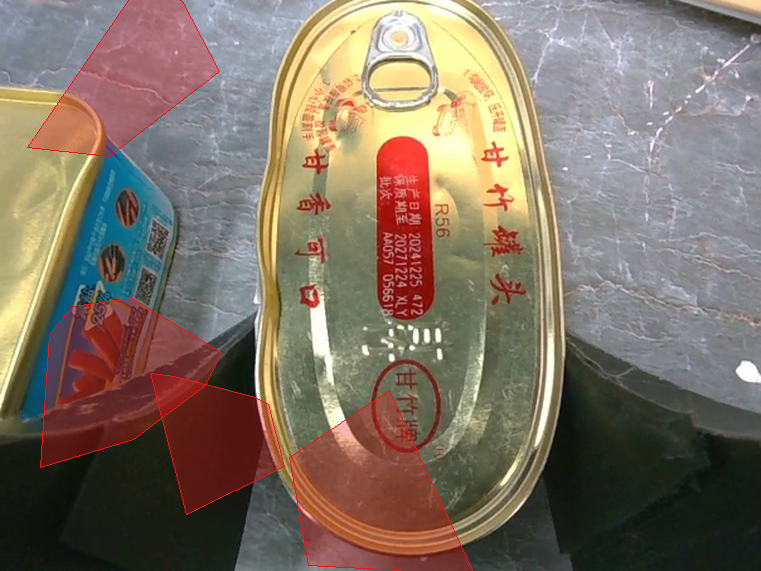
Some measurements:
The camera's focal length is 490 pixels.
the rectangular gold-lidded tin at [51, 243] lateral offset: Left 8.1 centimetres.
